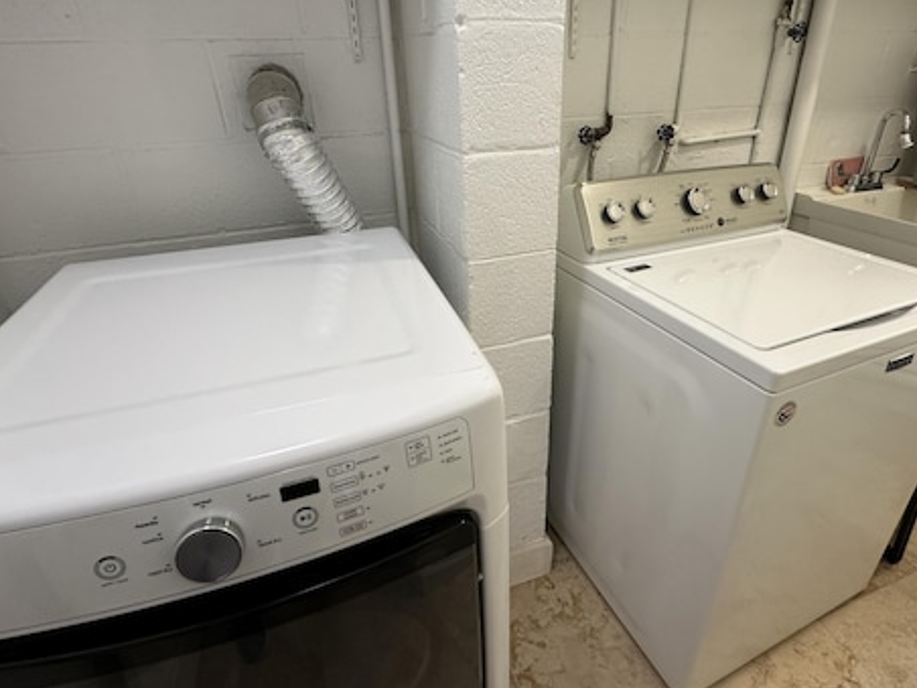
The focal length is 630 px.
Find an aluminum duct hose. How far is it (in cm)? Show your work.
Location: (297, 149)
Edges: (256, 72), (341, 230)
Span in pixels = √((341 − 256)² + (230 − 72)²) = 179 px
Actual span ≈ 35.7 cm
Depth = focal length × actual span ÷ span in pixels = 630 × 35.7 ÷ 179 = 125.6 cm
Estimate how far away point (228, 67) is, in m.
1.298
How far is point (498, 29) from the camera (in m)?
1.054
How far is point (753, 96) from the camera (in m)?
1.870
